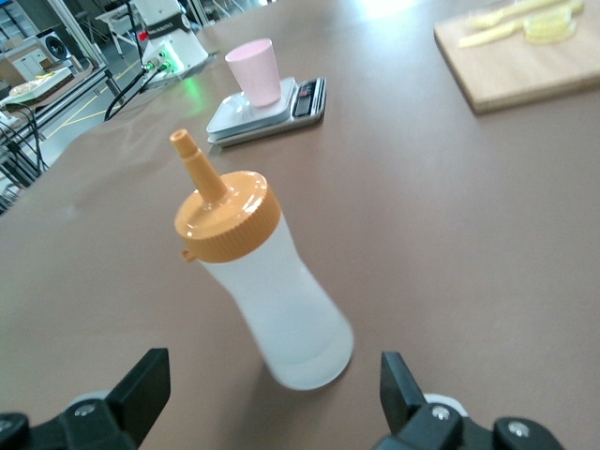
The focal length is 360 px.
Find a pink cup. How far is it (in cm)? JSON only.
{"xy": [253, 65], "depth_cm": 54.0}
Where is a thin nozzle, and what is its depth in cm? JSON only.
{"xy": [204, 177], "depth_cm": 17.7}
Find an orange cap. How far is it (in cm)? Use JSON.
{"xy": [230, 216], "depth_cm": 17.2}
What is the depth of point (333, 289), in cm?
32.5
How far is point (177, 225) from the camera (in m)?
0.184
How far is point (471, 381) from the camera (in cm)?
23.4
